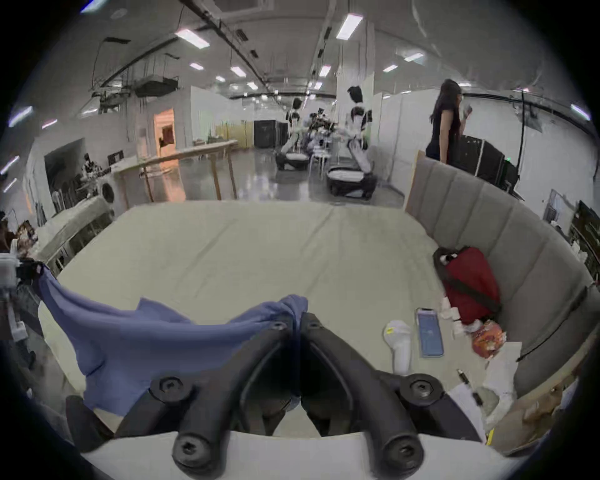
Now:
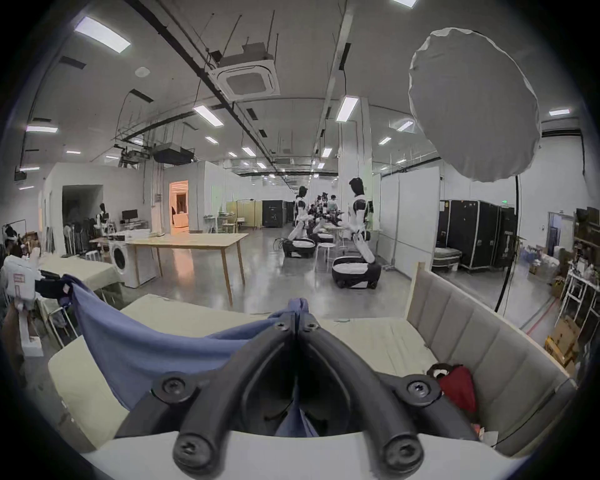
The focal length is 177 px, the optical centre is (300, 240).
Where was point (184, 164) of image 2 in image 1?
[167, 93]
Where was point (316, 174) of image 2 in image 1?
[312, 95]
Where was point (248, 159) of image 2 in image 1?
[237, 82]
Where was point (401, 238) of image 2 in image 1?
[399, 156]
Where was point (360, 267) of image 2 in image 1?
[355, 175]
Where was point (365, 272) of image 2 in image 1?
[361, 180]
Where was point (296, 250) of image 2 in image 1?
[289, 162]
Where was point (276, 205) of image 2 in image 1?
[268, 125]
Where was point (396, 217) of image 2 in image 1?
[396, 136]
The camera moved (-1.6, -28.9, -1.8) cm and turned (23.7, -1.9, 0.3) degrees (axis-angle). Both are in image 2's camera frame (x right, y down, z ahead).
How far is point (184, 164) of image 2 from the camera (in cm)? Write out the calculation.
Same point in image 1: (167, 93)
Lens distortion: too large to triangulate
Depth by eye ≈ 606.0 cm
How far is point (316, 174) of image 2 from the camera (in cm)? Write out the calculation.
Same point in image 1: (312, 95)
Lens distortion: too large to triangulate
Depth by eye ≈ 729.4 cm
